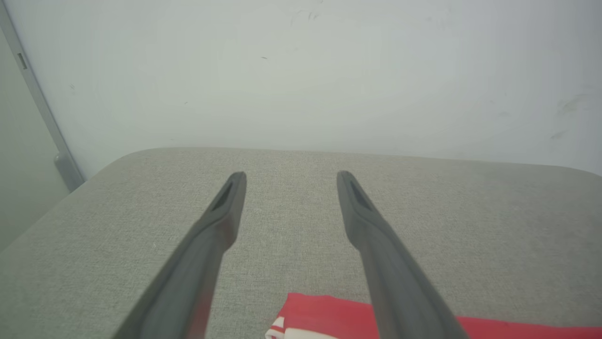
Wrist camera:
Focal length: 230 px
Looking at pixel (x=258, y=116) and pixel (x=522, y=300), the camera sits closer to pixel (x=522, y=300).
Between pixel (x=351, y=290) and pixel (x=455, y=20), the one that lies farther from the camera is pixel (x=455, y=20).
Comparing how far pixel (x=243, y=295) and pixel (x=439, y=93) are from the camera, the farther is pixel (x=439, y=93).
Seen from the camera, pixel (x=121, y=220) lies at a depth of 29.8 cm.
